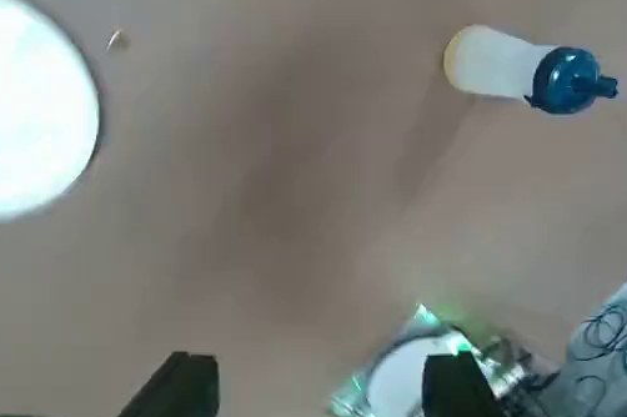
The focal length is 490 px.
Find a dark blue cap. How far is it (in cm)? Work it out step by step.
Position in the image: (568, 79)
Edges: (536, 70), (612, 98)
Size in the image = sqrt((612 - 536)^2 + (98 - 70)^2) = 81 px
Actual size: about 6.2 cm
Depth = focal length * actual size / size in the image = 490 * 6.2 / 81 = 37.5 cm
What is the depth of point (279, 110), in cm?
47.7
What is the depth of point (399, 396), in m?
0.630
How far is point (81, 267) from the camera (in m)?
0.470
